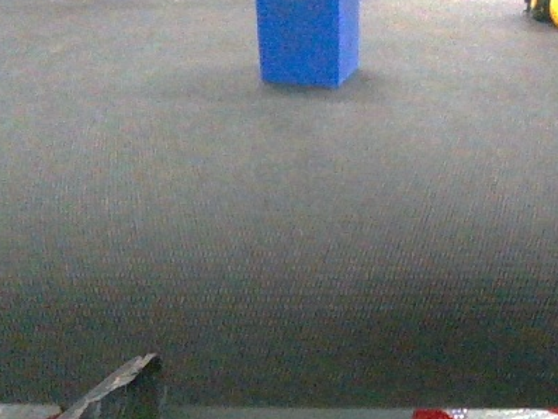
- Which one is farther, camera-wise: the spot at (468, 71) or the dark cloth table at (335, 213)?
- The spot at (468, 71)
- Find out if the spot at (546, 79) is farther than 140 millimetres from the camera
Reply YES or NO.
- YES
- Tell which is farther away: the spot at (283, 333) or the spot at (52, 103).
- The spot at (52, 103)
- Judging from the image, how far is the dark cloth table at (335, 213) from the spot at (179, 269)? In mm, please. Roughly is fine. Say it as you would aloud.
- Fifty-six millimetres
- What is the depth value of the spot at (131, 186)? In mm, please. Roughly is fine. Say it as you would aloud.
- Two hundred twenty-one millimetres
